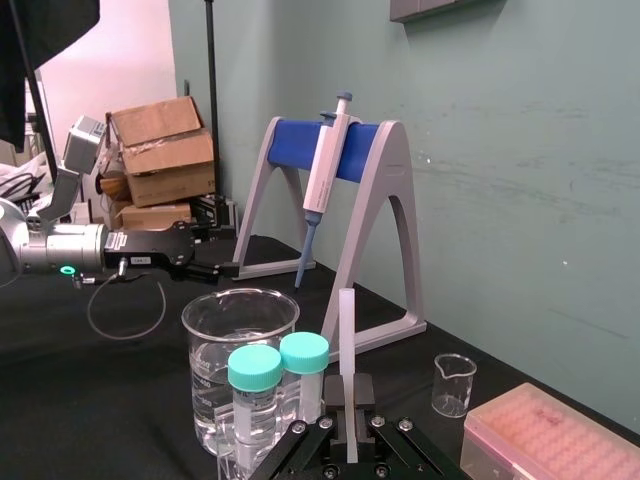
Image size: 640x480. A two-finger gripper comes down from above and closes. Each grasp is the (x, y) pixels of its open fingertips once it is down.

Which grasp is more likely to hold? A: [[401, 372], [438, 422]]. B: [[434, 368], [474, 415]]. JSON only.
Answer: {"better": "B", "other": "slips"}

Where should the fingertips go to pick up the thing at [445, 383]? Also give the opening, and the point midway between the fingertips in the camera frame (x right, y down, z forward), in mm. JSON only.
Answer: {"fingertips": [[420, 382], [483, 398]], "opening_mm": 60, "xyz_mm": [127, 143, 389]}

